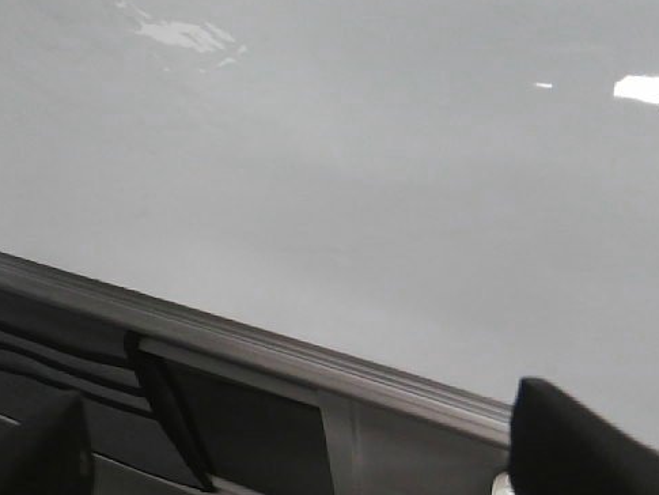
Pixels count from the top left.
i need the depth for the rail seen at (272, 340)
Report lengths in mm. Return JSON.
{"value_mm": 313}
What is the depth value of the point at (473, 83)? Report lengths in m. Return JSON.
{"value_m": 0.255}
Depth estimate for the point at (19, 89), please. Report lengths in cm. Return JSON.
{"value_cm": 32.7}
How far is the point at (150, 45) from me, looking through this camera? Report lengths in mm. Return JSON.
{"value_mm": 297}
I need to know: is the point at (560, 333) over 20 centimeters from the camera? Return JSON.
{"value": true}
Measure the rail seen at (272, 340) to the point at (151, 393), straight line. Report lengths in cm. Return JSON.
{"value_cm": 22.9}
